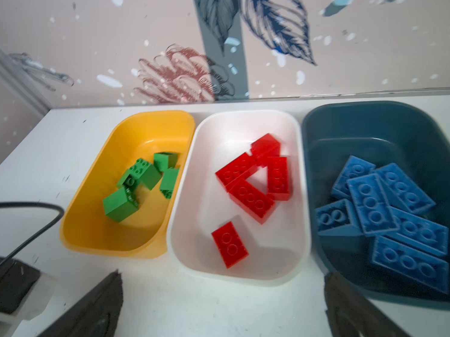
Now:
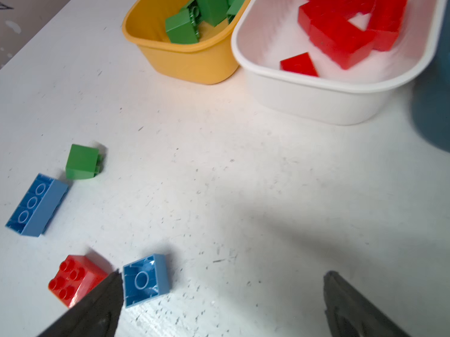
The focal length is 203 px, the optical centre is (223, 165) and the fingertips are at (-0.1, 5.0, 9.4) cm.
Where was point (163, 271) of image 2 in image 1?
out of view
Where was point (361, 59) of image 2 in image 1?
[271, 212]
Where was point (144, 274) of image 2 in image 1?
out of view
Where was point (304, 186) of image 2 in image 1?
out of view
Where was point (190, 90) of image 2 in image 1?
[138, 266]
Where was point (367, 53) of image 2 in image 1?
[273, 207]
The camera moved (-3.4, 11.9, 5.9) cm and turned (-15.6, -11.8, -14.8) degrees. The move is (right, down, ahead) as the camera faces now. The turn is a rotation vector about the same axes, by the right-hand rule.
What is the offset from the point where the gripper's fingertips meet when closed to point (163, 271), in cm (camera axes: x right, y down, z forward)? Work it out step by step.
Match in image 1: out of view, so can't triangulate
Depth ≈ 18.1 cm
Right of the camera ≈ -5.4 cm
Down from the camera ≈ 8.9 cm
From the fingertips = (right, down, depth) - fingertips = (-5.4, 8.9, 18.1) - (-0.1, 5.0, 9.4) = (-5.3, 3.9, 8.7) cm
Is that point where the fingertips would close? no
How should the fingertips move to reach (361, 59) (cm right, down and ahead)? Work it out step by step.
Match in image 1: (271, 212)
Lens distortion: small, but non-square pixels can throw off triangulation
Depth ≈ 22.5 cm
Right of the camera ≈ 15.4 cm
Down from the camera ≈ -11.1 cm
From the fingertips = (right, down, depth) - fingertips = (15.4, -11.1, 22.5) - (-0.1, 5.0, 9.4) = (15.5, -16.1, 13.1) cm
Is that point where the fingertips would close? no
